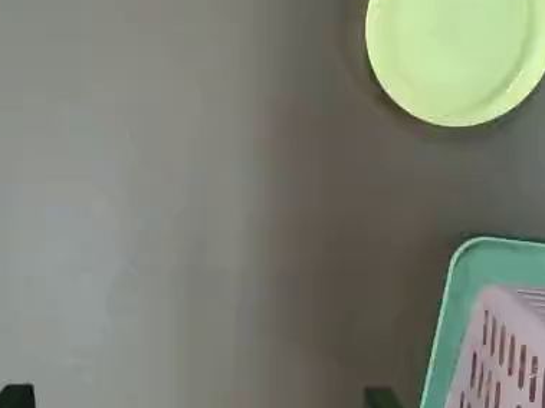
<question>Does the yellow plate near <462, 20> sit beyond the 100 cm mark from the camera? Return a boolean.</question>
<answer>False</answer>
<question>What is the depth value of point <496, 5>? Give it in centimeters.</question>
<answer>55.3 cm.</answer>
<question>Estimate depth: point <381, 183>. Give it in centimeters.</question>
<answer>57.2 cm.</answer>
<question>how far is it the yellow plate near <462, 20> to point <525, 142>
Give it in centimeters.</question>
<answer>14.0 cm.</answer>
